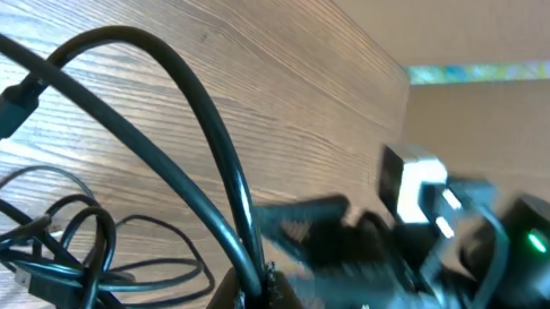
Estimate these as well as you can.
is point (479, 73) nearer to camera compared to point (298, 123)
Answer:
no
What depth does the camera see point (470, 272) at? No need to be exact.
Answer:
0.26 meters
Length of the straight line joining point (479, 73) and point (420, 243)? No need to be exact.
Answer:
0.82 meters
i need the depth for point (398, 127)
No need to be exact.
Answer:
0.98 meters
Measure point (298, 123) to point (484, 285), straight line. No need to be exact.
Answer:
0.45 meters
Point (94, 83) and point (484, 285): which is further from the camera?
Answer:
point (94, 83)
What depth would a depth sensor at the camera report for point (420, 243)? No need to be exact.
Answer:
0.24 meters
